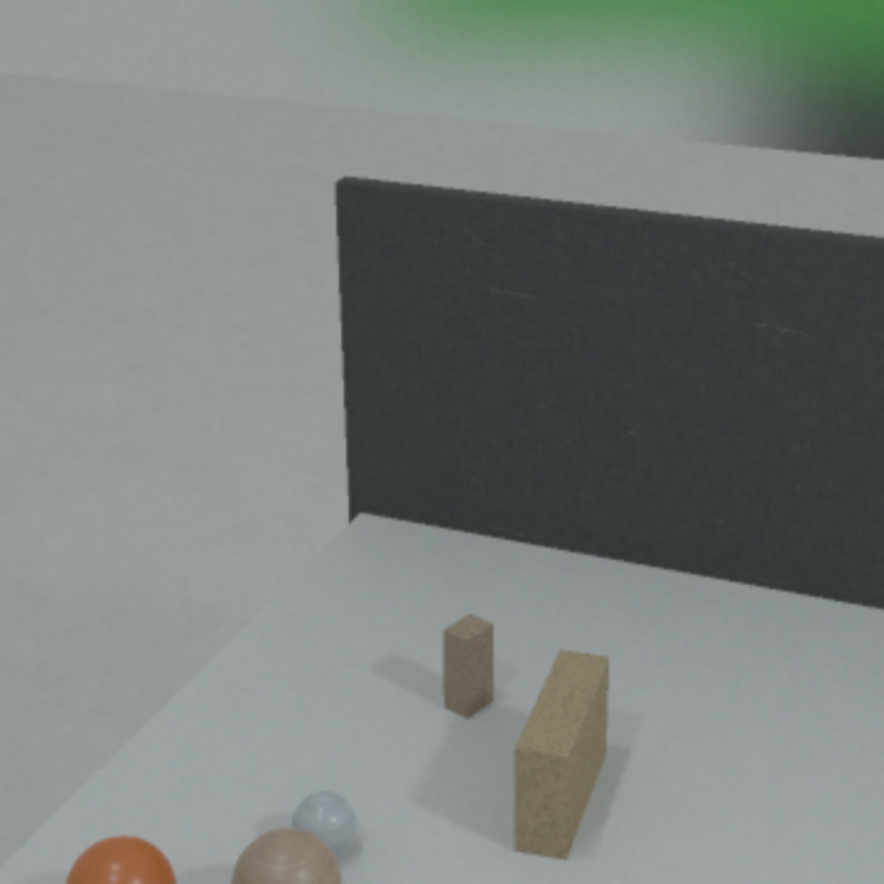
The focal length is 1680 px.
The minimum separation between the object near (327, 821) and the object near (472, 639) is 6.1 inches.
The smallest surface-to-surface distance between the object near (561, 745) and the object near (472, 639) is 2.8 inches.
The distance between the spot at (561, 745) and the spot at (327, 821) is 6.2 inches.
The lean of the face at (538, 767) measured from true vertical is 0 degrees.
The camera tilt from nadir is 65 degrees.
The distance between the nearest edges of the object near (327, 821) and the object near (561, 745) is 4.0 inches.
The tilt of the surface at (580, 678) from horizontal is 0 degrees.
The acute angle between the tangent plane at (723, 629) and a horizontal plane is 0 degrees.
